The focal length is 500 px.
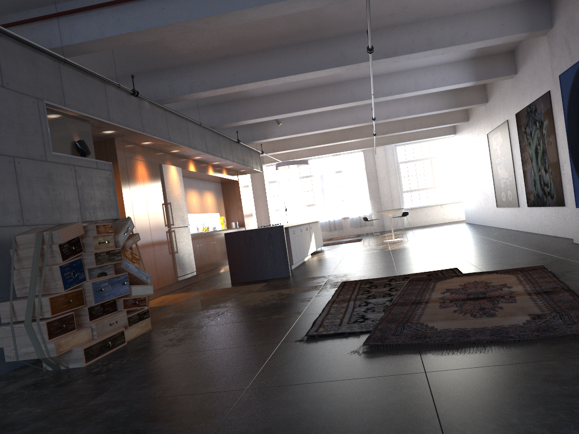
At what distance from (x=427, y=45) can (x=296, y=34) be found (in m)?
2.16

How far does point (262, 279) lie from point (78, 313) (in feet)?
15.7

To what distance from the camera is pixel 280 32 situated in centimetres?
786

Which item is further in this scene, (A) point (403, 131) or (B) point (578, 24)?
(A) point (403, 131)

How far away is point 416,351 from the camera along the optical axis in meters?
3.42

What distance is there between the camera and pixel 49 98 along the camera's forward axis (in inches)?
224

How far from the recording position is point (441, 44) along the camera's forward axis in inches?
322

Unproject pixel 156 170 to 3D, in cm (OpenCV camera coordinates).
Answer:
(-289, -107, 941)

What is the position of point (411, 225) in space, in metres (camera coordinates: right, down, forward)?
(4.56, -0.10, 22.58)

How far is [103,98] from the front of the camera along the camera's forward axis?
6883 millimetres

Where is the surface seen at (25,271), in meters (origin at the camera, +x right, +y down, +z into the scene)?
(-2.53, 0.39, 4.44)

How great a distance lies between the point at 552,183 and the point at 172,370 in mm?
8270

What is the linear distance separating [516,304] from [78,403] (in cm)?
347

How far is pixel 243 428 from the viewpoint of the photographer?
8.25ft

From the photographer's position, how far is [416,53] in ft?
27.2

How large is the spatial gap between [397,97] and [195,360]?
29.2 ft

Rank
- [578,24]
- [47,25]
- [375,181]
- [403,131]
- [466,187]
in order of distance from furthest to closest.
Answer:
[375,181], [466,187], [403,131], [578,24], [47,25]

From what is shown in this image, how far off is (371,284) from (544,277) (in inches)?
84.2

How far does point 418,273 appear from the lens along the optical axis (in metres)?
7.19

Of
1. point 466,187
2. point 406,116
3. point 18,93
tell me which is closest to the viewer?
point 18,93

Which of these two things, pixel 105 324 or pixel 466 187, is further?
pixel 466 187

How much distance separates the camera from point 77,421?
2970mm

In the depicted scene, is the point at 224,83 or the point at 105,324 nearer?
the point at 105,324
